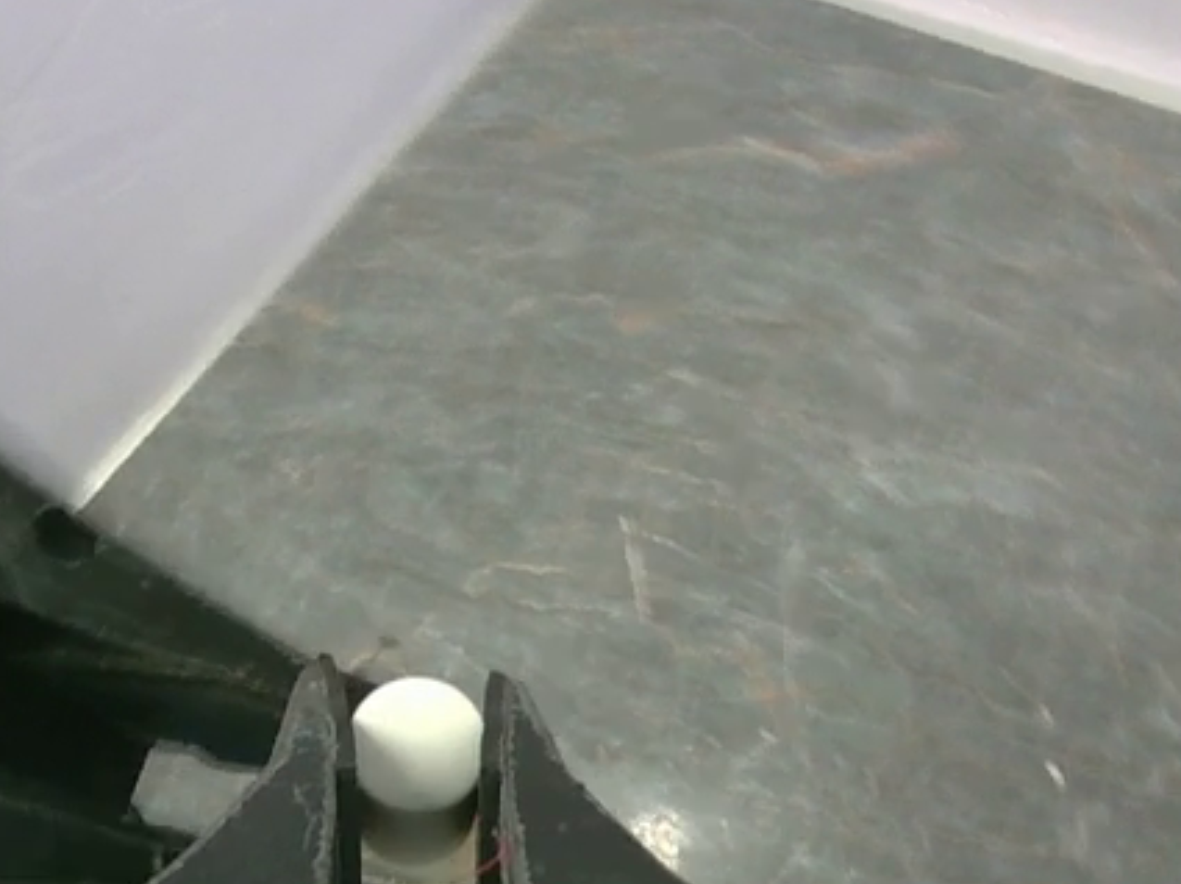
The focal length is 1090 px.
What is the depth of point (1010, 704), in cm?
52.0
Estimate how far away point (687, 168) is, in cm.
73.2
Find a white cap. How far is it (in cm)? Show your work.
Location: (415, 726)
Edge pixels: (418, 679), (418, 810)
Size in pixels = 810 - 679 = 131 px
Real size: about 1.5 cm
Distance = focal length * real size / size in pixels = 1090 * 1.5 / 131 = 12.5 cm
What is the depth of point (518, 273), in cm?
75.0
